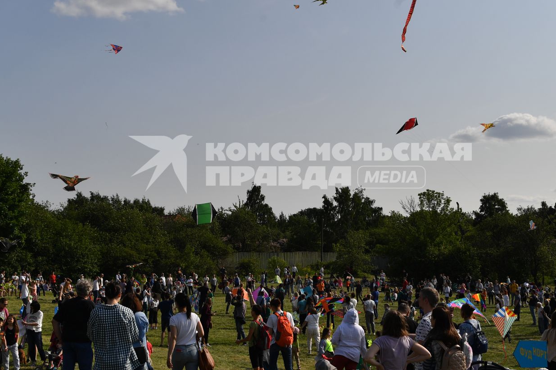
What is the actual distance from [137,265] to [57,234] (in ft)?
22.0

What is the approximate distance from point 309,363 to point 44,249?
3509cm

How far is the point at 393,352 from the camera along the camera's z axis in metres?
5.09

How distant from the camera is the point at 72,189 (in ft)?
81.2

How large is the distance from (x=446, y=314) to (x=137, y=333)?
2885mm

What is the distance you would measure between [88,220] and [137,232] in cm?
796

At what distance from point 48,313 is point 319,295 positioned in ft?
36.5

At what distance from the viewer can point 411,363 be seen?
523 centimetres

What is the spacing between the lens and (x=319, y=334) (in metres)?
14.1

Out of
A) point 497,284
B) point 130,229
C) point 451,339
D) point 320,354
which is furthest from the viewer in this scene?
point 130,229

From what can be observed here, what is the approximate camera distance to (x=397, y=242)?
50170mm

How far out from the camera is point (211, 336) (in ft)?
63.2

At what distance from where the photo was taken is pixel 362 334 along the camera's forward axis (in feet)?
23.9

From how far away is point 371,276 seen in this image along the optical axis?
166 ft

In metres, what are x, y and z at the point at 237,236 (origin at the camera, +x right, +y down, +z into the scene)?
(-5.07, 6.37, 72.62)

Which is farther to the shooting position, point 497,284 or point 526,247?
point 526,247

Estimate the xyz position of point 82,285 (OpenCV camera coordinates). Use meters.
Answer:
(-2.22, 1.14, 6.72)

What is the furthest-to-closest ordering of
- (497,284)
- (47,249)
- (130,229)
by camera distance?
(130,229) → (47,249) → (497,284)

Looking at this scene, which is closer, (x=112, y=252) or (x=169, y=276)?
(x=169, y=276)

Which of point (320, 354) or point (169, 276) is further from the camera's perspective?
point (169, 276)

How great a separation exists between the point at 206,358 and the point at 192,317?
53cm

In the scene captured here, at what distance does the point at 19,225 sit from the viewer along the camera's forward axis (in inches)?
1672

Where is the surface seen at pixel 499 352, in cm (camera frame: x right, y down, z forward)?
(671, 508, 1748)
